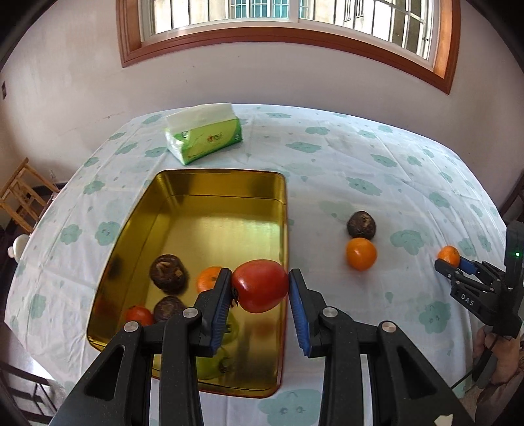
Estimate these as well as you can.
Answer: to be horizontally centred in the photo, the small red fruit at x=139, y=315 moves right.
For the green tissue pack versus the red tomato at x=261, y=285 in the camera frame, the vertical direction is up.
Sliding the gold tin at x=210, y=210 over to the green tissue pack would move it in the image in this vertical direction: up.
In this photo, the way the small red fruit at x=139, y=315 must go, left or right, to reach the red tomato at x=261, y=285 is right.
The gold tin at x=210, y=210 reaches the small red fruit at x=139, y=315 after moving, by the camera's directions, 0.046 m left, 0.105 m down and 0.118 m back.
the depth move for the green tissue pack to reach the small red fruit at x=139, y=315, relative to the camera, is closer
